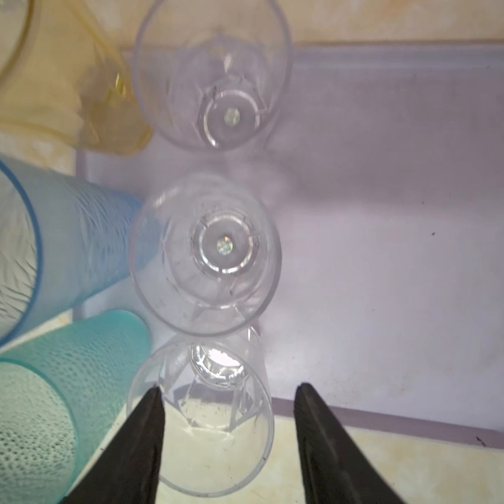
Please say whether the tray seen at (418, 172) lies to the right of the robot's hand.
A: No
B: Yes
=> B
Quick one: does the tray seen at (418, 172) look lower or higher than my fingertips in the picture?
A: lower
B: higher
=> B
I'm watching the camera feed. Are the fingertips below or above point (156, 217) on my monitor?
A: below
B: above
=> A
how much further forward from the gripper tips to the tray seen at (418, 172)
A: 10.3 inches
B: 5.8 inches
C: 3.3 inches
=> B
